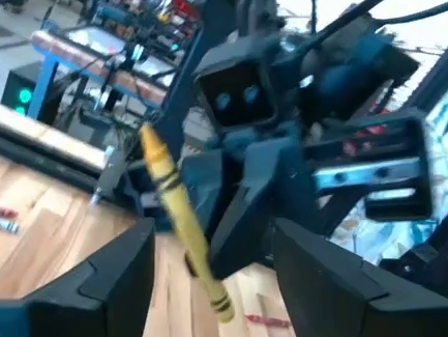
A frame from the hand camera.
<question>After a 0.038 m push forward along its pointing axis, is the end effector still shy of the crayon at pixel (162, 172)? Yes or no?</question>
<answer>no</answer>
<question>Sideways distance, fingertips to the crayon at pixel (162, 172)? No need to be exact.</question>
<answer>left by 0.02 m</answer>
